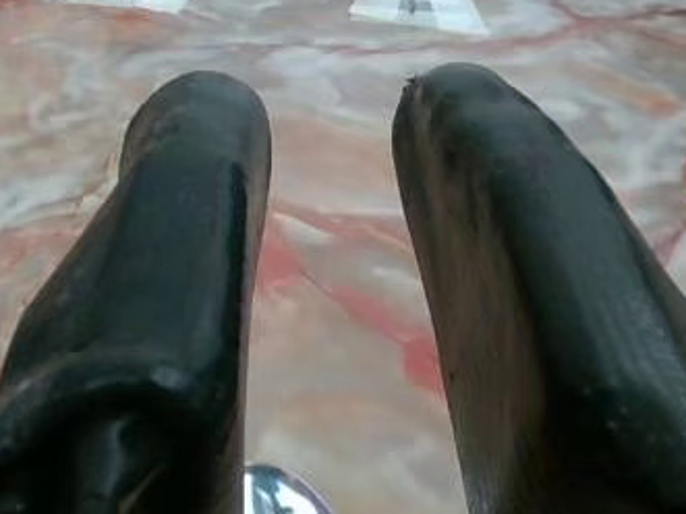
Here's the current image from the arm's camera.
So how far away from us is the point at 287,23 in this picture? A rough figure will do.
58 centimetres
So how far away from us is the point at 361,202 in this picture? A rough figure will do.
36 centimetres
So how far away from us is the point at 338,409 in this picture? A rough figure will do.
26 centimetres
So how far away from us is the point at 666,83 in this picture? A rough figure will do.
52 centimetres
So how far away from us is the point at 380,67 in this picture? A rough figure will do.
51 centimetres
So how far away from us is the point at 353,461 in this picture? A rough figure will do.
24 centimetres
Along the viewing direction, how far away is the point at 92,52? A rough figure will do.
51 centimetres
